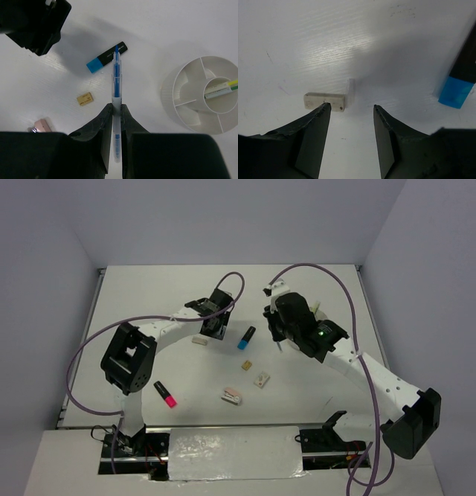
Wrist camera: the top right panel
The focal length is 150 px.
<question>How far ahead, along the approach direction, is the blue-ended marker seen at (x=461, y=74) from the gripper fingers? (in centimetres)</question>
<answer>2.9 centimetres</answer>
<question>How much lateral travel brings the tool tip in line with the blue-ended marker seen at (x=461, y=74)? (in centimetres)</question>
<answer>right by 11.6 centimetres</answer>
